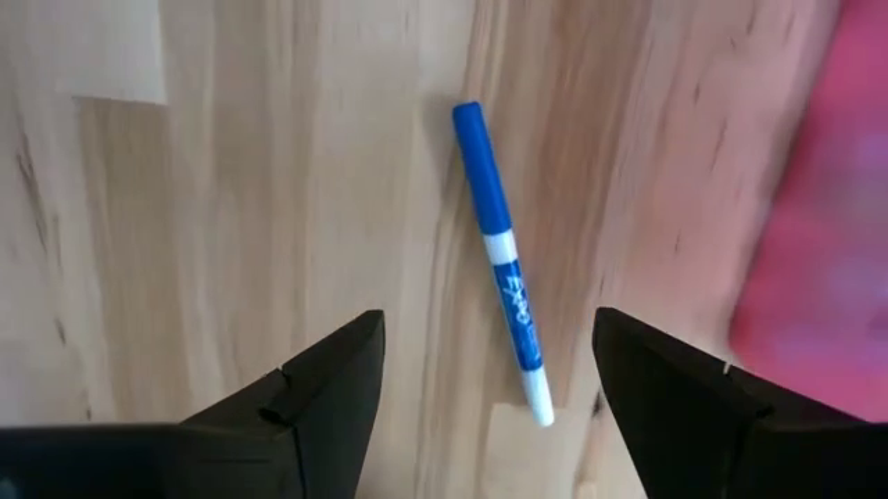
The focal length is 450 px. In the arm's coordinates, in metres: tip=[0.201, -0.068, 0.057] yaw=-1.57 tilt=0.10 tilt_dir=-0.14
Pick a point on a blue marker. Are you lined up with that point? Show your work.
Blue marker: pixel (501, 261)
Where the gripper would land: (477, 251)
Gap right in the image ≈ 0.008 m
Gap up in the image ≈ -0.002 m
Image right, in the arm's axes = (cos(yaw), sin(yaw)) = (cos(-1.57), sin(-1.57)) = (0.001, -1.000)
Image up, in the arm's axes = (-sin(yaw), cos(yaw)) = (1.000, 0.001)
Move = gap right × image right + gap up × image up = 0.008 × (0.001, -1.000) + (-0.002) × (1.000, 0.001) = (-0.002, -0.008) m
New position = tip + move = (0.201, -0.068) + (-0.002, -0.008) = (0.199, -0.076) m
Distance to move = √((-0.002)² + (-0.008)²) = 0.008 m
Lined up (within 0.02 m)? 0.008 < 0.02, so yes
